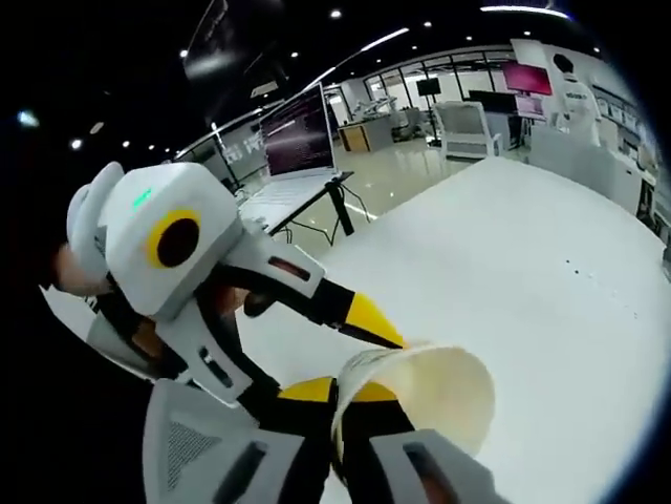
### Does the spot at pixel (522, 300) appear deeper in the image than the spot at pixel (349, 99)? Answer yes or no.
No.

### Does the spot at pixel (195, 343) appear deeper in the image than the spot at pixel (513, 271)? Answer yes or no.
No.

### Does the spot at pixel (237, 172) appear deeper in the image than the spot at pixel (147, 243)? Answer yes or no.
Yes.

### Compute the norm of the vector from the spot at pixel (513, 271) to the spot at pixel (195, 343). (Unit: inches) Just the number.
18.1

